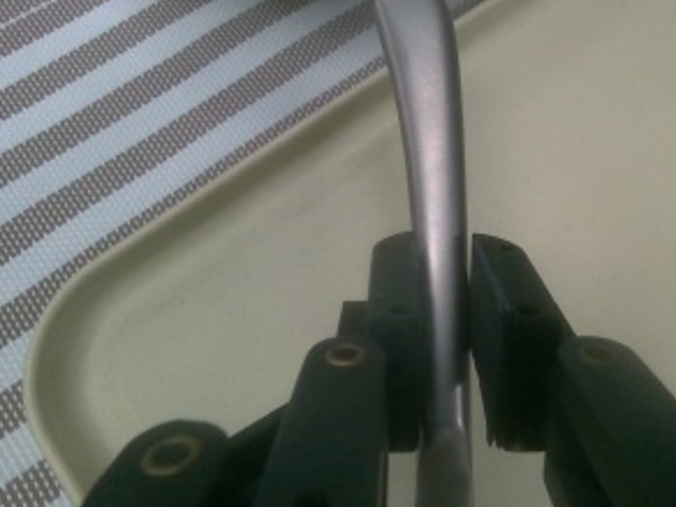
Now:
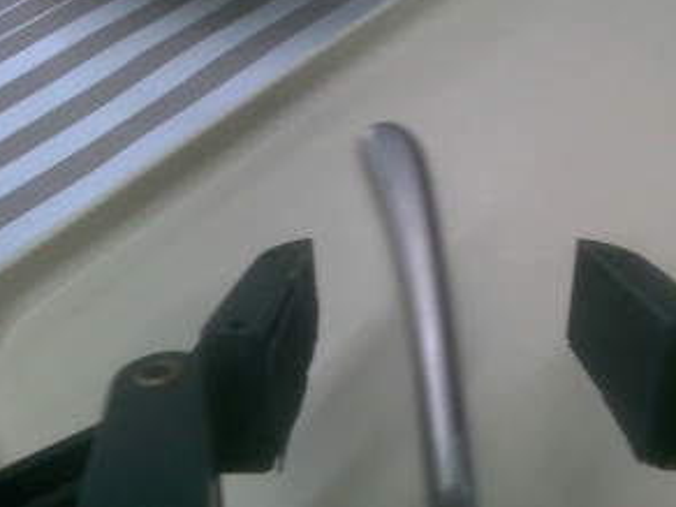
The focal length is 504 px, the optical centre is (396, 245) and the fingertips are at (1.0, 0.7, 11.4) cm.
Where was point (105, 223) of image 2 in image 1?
[192, 222]
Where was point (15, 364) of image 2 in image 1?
[108, 351]
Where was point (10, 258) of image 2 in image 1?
[108, 250]
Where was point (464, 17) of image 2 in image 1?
[541, 31]
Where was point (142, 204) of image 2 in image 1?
[225, 206]
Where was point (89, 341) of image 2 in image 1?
[177, 337]
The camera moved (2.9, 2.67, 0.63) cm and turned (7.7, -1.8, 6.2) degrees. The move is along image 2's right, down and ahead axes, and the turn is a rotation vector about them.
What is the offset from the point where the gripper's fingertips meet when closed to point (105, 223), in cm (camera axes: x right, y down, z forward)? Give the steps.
In image 1: (192, 222)
Lens distortion: small
Corrected for the turn = (192, 222) rotated by (-7.7, 1.8, -6.2) degrees = (211, 311)
Parallax in x = 211 − 105 = 106 px
Pixels from centre = 211 − 396 = -185 px
Depth = (focal length × move right − pixels from centre × move ahead) / parallax = (504 × 2.9 − (-185) × 0.63) / 106 = (1461.6 − (-116.55)) / 106 = 1578.15 / 106 = 14.9 cm
Right of the camera = (x − centre x) × depth / focal length = (105 − 396) × 14.9 / 504 = -8.6 cm
Down from the camera = (y − centre y) × depth / focal length = (223 − 245) × 14.9 / 504 = -0.7 cm
Offset = (right, down, depth) − fingertips = (-8.6, -0.7, 14.9) − (1.0, 0.7, 11.4) = (-9.6, -1.4, 3.5) cm
Is that point where the fingertips would close? no
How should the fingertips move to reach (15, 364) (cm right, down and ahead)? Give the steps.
In image 1: (108, 351)
Lens distortion: small
Corrected for the turn = (108, 351) rotated by (-7.7, 1.8, -6.2) degrees = (134, 453)
Parallax in x = 134 − 15 = 119 px
Pixels from centre = 134 − 396 = -262 px
Depth = (focal length × move right − pixels from centre × move ahead) / parallax = (504 × 2.9 − (-262) × 0.63) / 119 = (1461.6 − (-165.06)) / 119 = 1626.66 / 119 = 13.7 cm
Right of the camera = (x − centre x) × depth / focal length = (15 − 396) × 13.7 / 504 = -10.4 cm
Down from the camera = (y − centre y) × depth / focal length = (364 − 245) × 13.7 / 504 = 3.2 cm
Offset = (right, down, depth) − fingertips = (-10.4, 3.2, 13.7) − (1.0, 0.7, 11.4) = (-11.4, 2.5, 2.3) cm
Is that point where the fingertips would close? no
